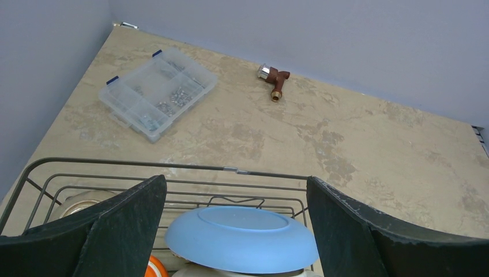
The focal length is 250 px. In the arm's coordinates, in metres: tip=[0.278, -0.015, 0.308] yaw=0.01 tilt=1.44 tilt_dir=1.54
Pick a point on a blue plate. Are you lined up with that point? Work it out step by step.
Blue plate: at (241, 239)
Where the gripper would land if lowered vertically: (205, 235)
Gap right in the image ≈ 0.036 m
Gap up in the image ≈ -0.005 m
Image right, in the arm's axes = (cos(yaw), sin(yaw)) = (cos(0.01), sin(0.01)) = (1.000, 0.010)
Image up, in the arm's axes = (-sin(yaw), cos(yaw)) = (-0.010, 1.000)
Move = gap right × image right + gap up × image up = 0.036 × (1.000, 0.010) + (-0.005) × (-0.010, 1.000) = (0.036, -0.005) m
Goal = tip + move = (0.278, -0.015) + (0.036, -0.005) = (0.314, -0.020) m
Length of the move = √(0.036² + (-0.005)²) = 0.036 m
Lined up (within 0.02 m)? 0.036 ≥ 0.02, so no
